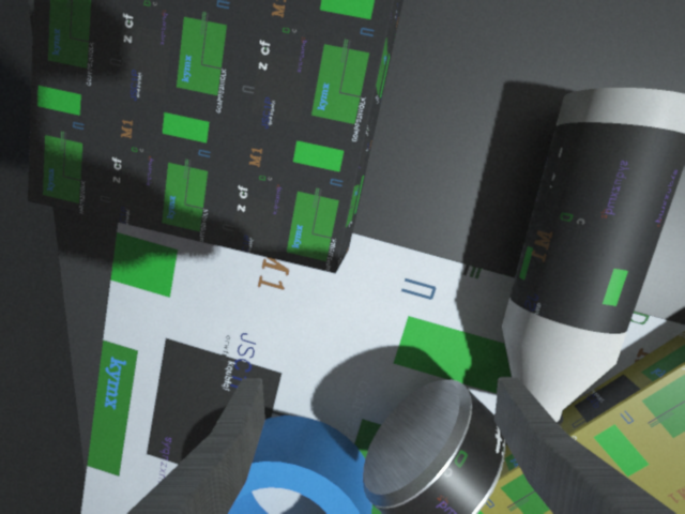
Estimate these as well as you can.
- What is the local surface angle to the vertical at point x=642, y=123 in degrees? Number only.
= 79
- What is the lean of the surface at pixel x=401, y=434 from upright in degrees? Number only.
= 0
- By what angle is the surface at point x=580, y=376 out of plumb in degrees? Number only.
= 64
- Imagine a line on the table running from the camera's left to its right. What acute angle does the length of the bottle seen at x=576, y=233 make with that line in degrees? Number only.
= 81
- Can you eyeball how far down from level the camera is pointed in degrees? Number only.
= 76
